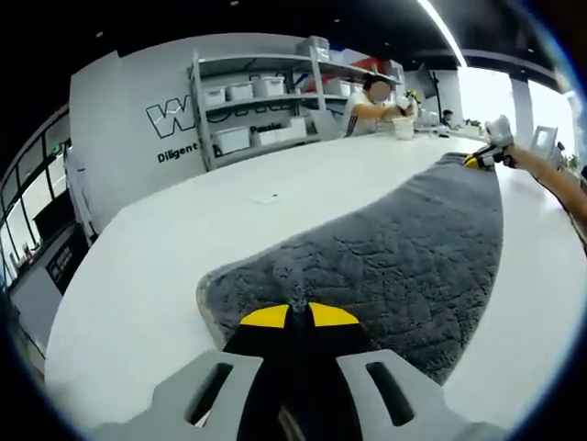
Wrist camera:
- Need depth of the grey plush towel near 395,249 from the camera.
- About 0.154 m
- Determine whether the white table near 174,249 or the white cup near 400,127 is closer to the camera.
- The white table
- Judging from the image, how far is the white cup near 400,127 from the grey plush towel near 395,249?
- About 1.028 m
- At what distance from the camera does pixel 362,178 appear?
- About 0.356 m
- How much farther into the scene does pixel 334,66 lie than pixel 400,183?
- About 1.932 m
- Pixel 324,171 is how far from the camera?
- About 0.440 m
- I want to know how far pixel 279,315 is from the camera.
- About 0.100 m
- For pixel 312,149 and pixel 187,84, whose distance to the camera is larger?
- Pixel 187,84
